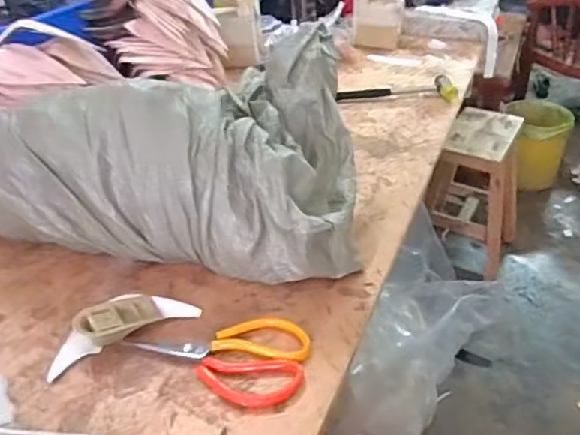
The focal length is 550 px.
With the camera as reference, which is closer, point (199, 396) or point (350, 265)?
point (199, 396)

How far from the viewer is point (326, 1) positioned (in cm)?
159.1

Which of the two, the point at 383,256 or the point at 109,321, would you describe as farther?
the point at 383,256

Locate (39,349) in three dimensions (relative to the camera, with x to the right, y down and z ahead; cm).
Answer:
(-26.0, 13.8, 62.6)

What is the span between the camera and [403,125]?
3.384ft

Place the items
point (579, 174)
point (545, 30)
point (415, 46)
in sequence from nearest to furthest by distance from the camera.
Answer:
point (415, 46)
point (579, 174)
point (545, 30)

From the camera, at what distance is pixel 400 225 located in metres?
0.768

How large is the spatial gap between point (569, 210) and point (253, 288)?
1.671 m

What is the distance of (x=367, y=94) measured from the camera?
1169 mm

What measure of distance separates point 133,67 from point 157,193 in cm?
51.6

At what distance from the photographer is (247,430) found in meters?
0.517

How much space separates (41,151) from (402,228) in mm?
454

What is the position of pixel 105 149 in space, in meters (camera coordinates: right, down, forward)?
(-0.199, -0.076, 0.633)

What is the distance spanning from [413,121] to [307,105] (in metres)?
0.360

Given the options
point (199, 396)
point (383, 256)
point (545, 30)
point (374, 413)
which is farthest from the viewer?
point (545, 30)

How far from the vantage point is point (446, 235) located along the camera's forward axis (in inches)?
70.74

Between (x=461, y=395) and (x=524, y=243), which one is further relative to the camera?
(x=524, y=243)

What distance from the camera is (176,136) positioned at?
625mm

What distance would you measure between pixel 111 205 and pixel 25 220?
122 mm

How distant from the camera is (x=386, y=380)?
1010mm

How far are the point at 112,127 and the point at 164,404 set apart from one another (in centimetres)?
30.2

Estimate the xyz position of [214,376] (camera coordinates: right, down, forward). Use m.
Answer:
(-0.071, 0.157, 0.566)

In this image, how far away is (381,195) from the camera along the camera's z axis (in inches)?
32.65
